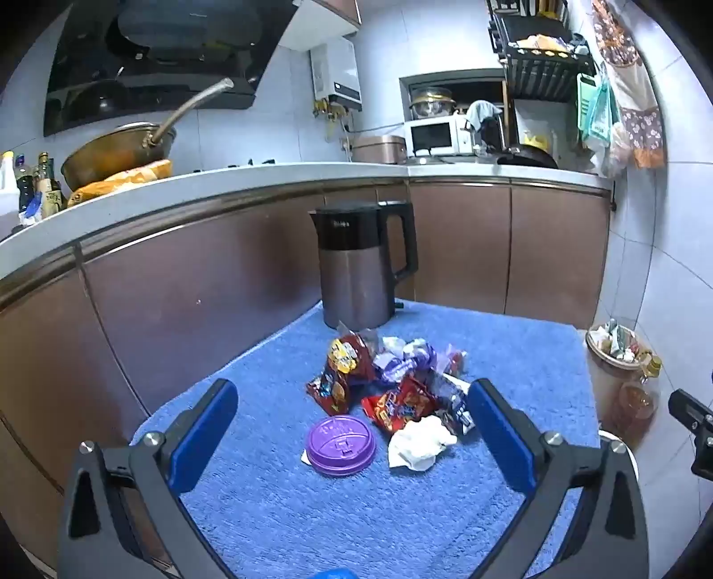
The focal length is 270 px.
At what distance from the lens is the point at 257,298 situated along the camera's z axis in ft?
1.712

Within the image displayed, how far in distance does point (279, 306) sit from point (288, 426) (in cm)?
30.4

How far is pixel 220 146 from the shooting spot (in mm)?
898

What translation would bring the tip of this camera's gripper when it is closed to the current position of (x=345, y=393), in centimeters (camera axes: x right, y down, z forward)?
(-0.9, 8.3, 20.2)

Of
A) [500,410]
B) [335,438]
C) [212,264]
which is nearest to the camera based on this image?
[500,410]

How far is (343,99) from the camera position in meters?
1.285

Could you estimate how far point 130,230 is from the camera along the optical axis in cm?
28.9

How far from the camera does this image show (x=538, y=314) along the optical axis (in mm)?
1007

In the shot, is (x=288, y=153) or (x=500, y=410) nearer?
(x=500, y=410)

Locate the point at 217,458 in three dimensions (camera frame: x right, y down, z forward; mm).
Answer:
(-168, 197, 268)

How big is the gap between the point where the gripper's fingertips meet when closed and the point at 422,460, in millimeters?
188

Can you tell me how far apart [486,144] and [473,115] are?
0.790 ft

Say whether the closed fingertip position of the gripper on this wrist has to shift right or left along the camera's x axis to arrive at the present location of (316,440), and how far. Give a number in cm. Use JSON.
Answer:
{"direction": "left", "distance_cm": 4.0}

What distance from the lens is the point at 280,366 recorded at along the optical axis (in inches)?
17.68

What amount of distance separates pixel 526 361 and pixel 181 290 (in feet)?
1.878

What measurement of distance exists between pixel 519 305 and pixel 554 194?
0.506 m

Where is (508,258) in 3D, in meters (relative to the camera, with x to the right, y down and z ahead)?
(0.651, -0.172, 1.003)

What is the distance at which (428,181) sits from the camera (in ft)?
3.481

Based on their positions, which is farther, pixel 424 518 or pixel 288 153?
pixel 288 153

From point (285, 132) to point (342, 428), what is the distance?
4.502ft

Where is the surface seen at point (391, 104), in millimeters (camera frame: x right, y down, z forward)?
(253, -1267, 1428)

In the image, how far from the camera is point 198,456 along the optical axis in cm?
7.0

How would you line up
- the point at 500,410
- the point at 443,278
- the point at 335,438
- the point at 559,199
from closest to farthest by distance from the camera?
the point at 500,410 < the point at 335,438 < the point at 559,199 < the point at 443,278

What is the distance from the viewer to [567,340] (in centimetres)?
39.4

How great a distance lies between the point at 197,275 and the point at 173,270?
0.046 m

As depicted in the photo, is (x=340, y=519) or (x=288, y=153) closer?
(x=340, y=519)

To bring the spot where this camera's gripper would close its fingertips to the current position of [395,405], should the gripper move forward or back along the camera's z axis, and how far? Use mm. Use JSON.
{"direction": "forward", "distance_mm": 155}
